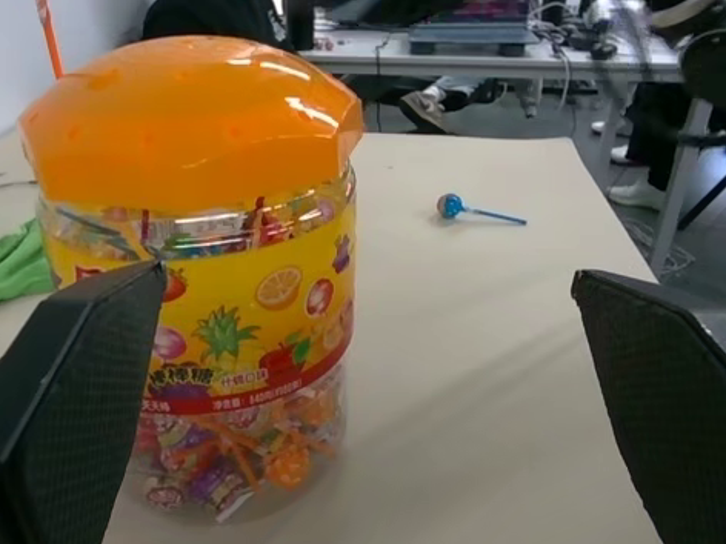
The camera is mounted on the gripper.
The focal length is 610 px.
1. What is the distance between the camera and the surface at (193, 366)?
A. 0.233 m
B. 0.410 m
A
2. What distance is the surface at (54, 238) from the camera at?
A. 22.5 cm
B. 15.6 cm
A
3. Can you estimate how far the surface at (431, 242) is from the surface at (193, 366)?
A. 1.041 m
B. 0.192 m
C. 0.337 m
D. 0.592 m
C
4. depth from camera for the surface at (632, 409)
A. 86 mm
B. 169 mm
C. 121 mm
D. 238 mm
A
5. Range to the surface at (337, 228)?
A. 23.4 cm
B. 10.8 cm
A
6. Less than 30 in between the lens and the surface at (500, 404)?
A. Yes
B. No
A
